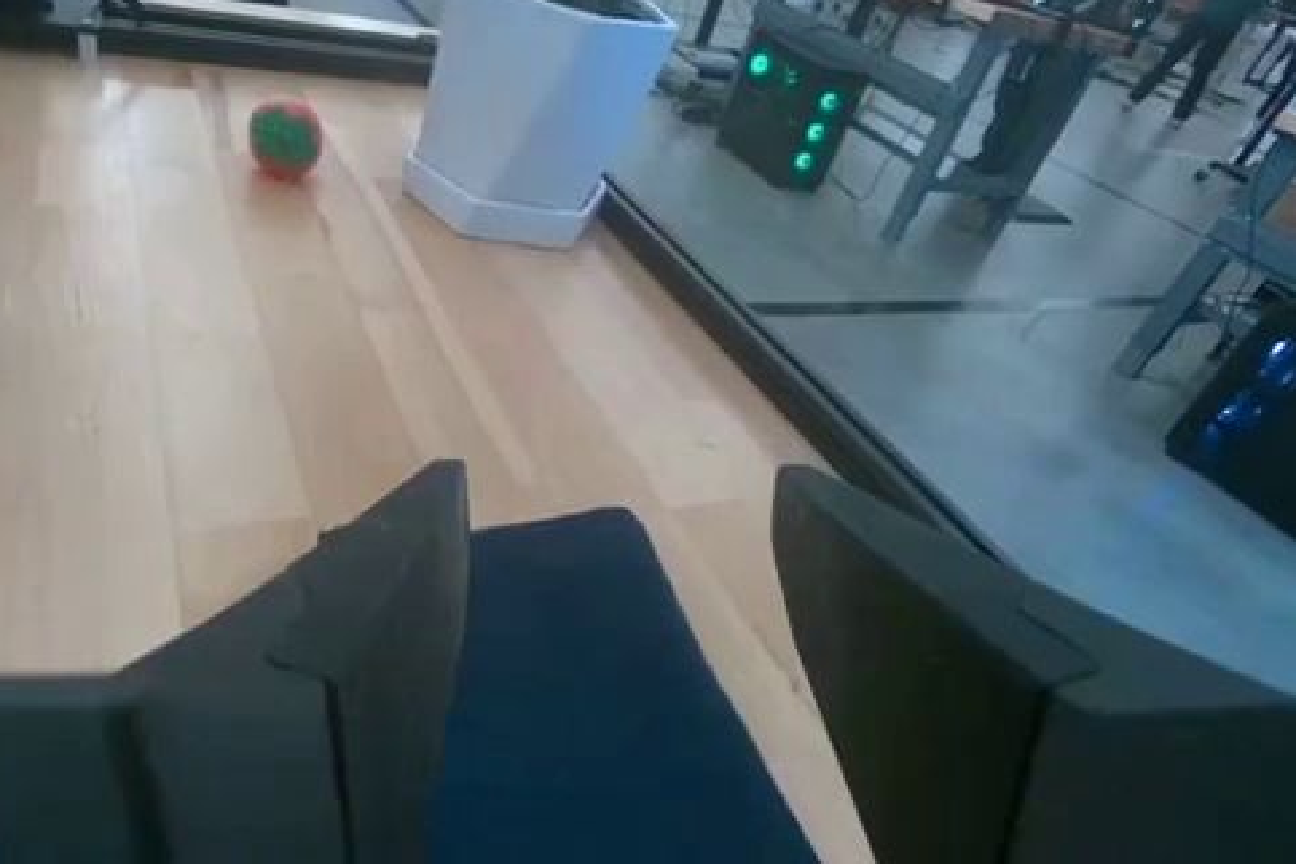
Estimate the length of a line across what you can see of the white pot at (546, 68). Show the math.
True span ~ 13.5 cm
Opposite edges: (513, 240), (559, 6)
Span in the image = sqrt((559 - 513)**2 + (240 - 6)**2) = 238 px
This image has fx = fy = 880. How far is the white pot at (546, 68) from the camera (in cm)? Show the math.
Depth = focal length * true span / span in the image = 880 * 13.5 / 238 = 49.9 cm
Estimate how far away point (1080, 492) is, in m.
1.993
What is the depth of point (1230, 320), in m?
2.487
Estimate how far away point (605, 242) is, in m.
0.568
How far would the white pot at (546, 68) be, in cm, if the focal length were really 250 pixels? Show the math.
Depth = focal length * true span / span in the image = 250 * 13.5 / 238 = 14.2 cm
